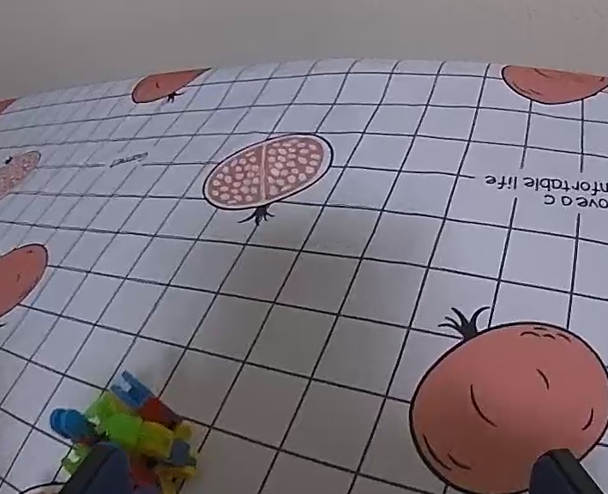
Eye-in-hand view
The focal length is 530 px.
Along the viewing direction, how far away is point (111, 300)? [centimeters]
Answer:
25.1 centimeters.
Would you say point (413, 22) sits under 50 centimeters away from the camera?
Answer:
Yes.
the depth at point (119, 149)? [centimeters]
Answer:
About 35.8 centimeters from the camera.
